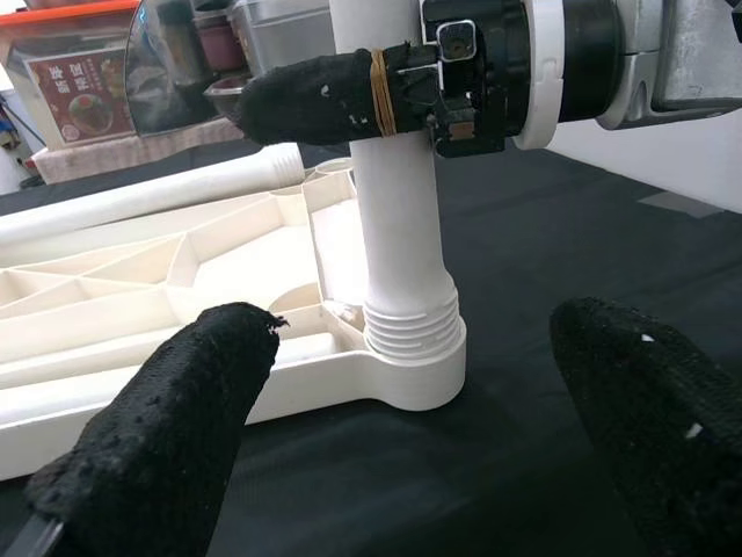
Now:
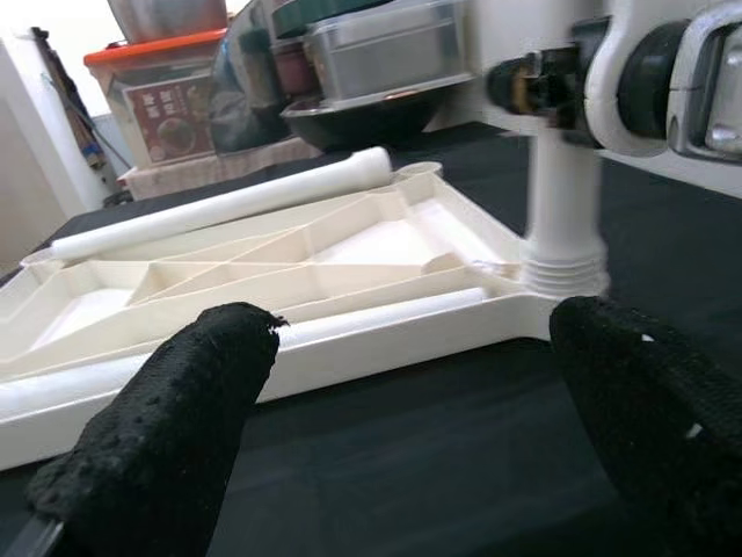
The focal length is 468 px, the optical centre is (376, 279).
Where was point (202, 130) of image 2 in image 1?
[120, 108]
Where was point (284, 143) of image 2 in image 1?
[211, 123]
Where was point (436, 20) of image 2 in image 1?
out of view
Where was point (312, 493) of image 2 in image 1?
hidden
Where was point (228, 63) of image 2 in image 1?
[147, 35]
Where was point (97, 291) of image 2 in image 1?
out of view
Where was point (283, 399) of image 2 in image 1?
hidden
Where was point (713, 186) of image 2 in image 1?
[618, 169]
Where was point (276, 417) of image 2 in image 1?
hidden
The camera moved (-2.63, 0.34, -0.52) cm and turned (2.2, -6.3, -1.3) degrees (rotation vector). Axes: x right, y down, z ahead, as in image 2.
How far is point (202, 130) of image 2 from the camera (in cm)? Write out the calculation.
In image 1: (120, 108)
Lens distortion: small
With the camera's turn undone = (120, 108) rotated by (-2.2, 6.3, 1.3) degrees = (189, 131)
Shift in x = 189 − 202 = -13 px
Pixels from centre = 189 − 376 = -187 px
Depth = (focal length × move right − pixels from centre × move ahead) ÷ shift = (468 × (-2.63) − (-187) × (-0.52)) ÷ (-13) = (-1230.84 − 97.24) ÷ (-13) = -1328.08 ÷ (-13) = 102.2 cm
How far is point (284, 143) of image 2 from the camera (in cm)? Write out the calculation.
In image 1: (211, 123)
Lens distortion: small
With the camera's turn undone = (211, 123) rotated by (-2.2, 6.3, 1.3) degrees = (272, 144)
Shift in x = 272 − 284 = -12 px
Pixels from centre = 272 − 376 = -104 px
Depth = (focal length × move right − pixels from centre × move ahead) ÷ shift = (468 × (-2.63) − (-104) × (-0.52)) ÷ (-12) = (-1230.84 − 54.08) ÷ (-12) = -1284.92 ÷ (-12) = 107.1 cm
